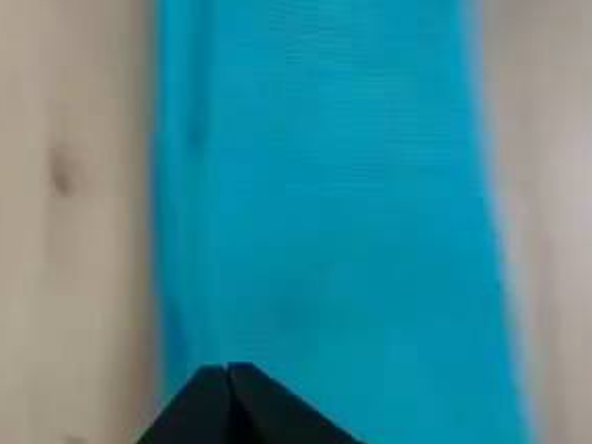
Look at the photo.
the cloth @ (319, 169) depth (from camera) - 8 inches.
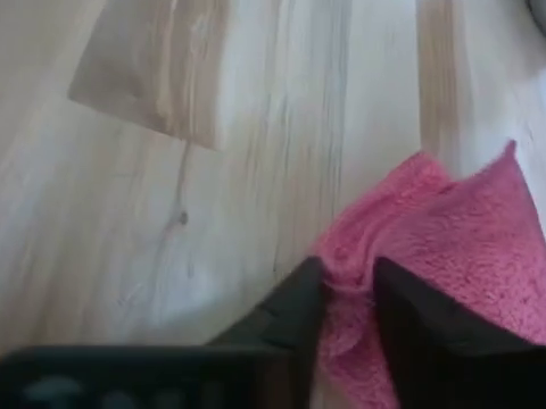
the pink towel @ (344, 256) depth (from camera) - 4 inches.
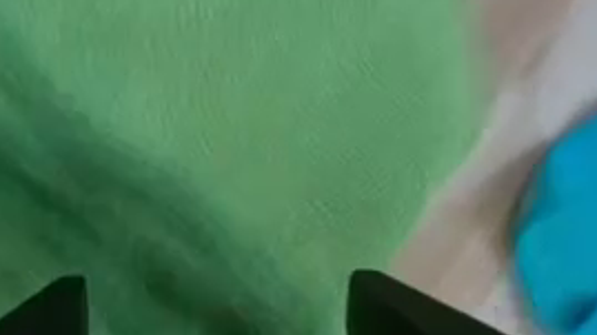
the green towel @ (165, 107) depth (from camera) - 6 inches.
